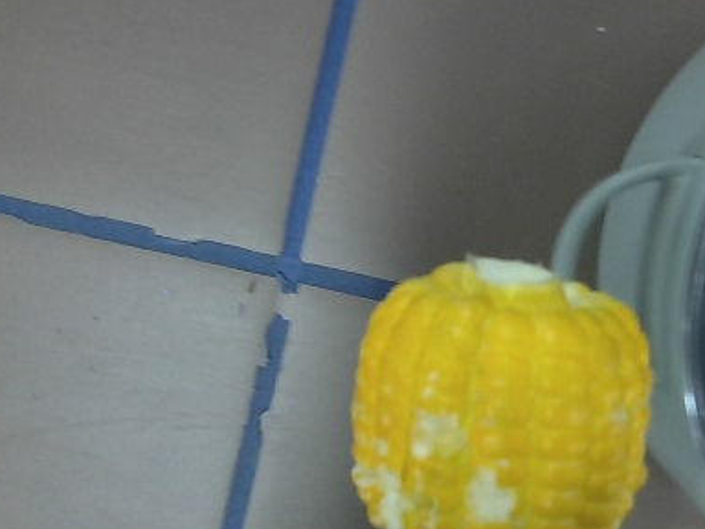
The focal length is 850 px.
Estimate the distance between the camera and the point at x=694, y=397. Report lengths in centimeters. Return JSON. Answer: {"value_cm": 23.7}
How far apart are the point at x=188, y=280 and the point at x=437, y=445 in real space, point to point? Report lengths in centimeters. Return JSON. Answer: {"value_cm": 27.2}
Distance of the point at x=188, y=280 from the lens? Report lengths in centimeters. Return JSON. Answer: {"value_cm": 38.7}
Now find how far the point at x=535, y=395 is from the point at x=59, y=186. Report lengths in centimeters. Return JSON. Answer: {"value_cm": 30.8}
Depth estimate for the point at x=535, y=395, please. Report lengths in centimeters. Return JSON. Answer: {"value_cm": 12.9}
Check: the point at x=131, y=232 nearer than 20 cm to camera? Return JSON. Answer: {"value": false}
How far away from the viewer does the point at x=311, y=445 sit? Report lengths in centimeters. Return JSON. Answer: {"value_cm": 39.0}
